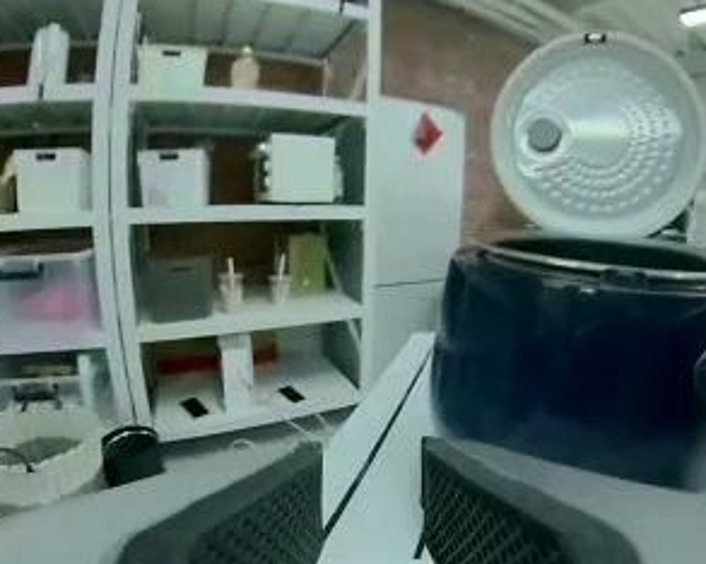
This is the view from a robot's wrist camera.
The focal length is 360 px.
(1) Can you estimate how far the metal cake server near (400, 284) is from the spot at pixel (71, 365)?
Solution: not found
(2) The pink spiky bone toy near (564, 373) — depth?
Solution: pink spiky bone toy not found
(3) Tell me how far into the scene the cooker near (591, 355) sits, measured from the camera.
Solution: approx. 0.18 m
